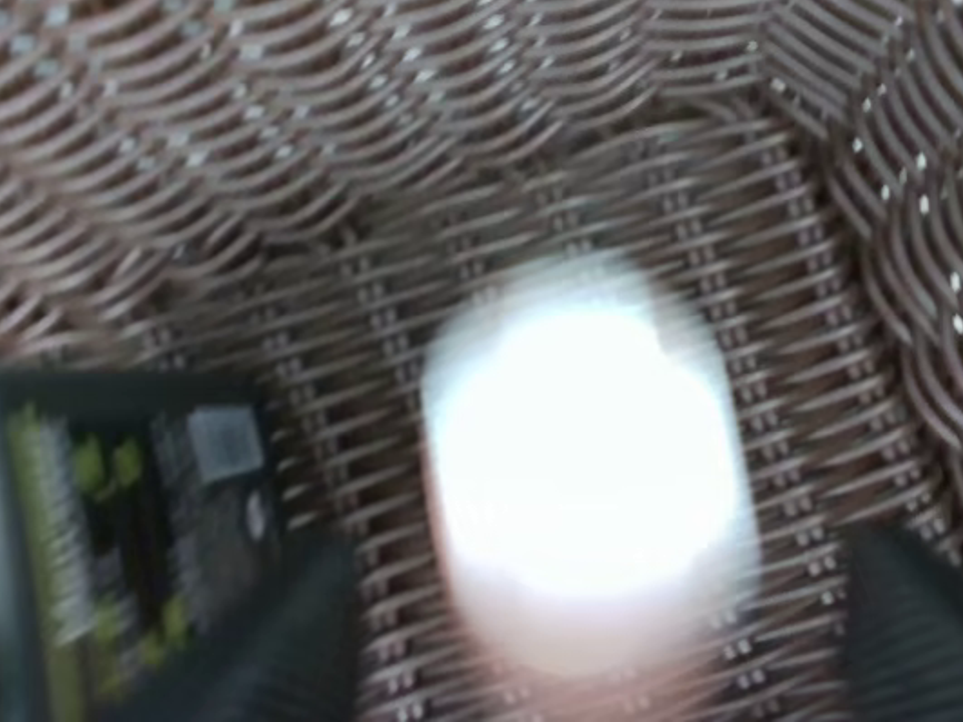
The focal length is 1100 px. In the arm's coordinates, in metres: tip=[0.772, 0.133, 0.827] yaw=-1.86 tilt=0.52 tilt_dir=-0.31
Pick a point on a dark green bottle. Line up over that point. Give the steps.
Dark green bottle: at (138, 532)
Going straight down, the gripper lands at: (582, 502)
Gap right in the image ≈ -0.059 m
Gap up in the image ≈ 0.002 m
Image right, in the arm's axes = (cos(yaw), sin(yaw)) = (cos(-1.86), sin(-1.86)) = (-0.285, -0.958)
Image up, in the arm's axes = (-sin(yaw), cos(yaw)) = (0.958, -0.285)
Move = gap right * image right + gap up * image up = -0.059 * (-0.285, -0.958) + 0.002 * (0.958, -0.285) = (0.019, 0.056) m
Goal = tip + move = (0.772, 0.133) + (0.019, 0.056) = (0.791, 0.189) m
Distance to move = sqrt(0.019^2 + 0.056^2) = 0.059 m
Lined up to begin with (within 0.02 m)? 0.059 >= 0.02, so no
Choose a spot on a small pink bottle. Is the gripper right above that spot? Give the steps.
Small pink bottle: at (588, 476)
Going straight down, the gripper lands at: (582, 502)
Gap right in the image ≈ 0.000 m
Gap up in the image ≈ 0.005 m
Image right, in the arm's axes = (cos(yaw), sin(yaw)) = (cos(-1.86), sin(-1.86)) = (-0.285, -0.958)
Image up, in the arm's axes = (-sin(yaw), cos(yaw)) = (0.958, -0.285)
Move = gap right * image right + gap up * image up = 0.000 * (-0.285, -0.958) + 0.005 * (0.958, -0.285) = (0.005, -0.001) m
Goal = tip + move = (0.772, 0.133) + (0.005, -0.001) = (0.777, 0.132) m
Distance to move = sqrt(0.005^2 + (-0.001)^2) = 0.005 m
Lined up (within 0.02 m)? 0.005 < 0.02, so yes
